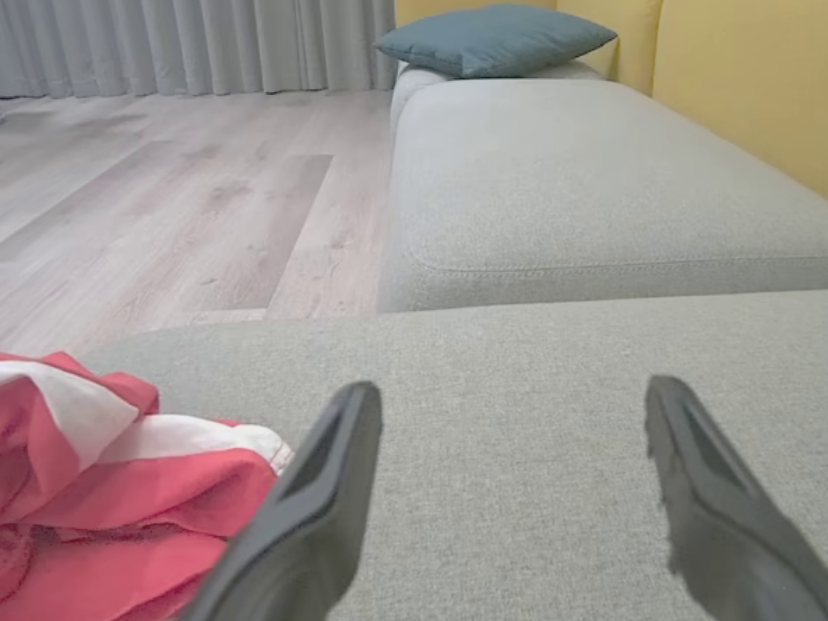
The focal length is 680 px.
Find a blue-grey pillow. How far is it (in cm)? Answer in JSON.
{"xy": [500, 41], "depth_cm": 166.2}
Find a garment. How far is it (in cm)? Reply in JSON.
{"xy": [23, 508], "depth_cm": 25.0}
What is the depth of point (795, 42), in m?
1.00
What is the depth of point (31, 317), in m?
1.30
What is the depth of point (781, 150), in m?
1.04
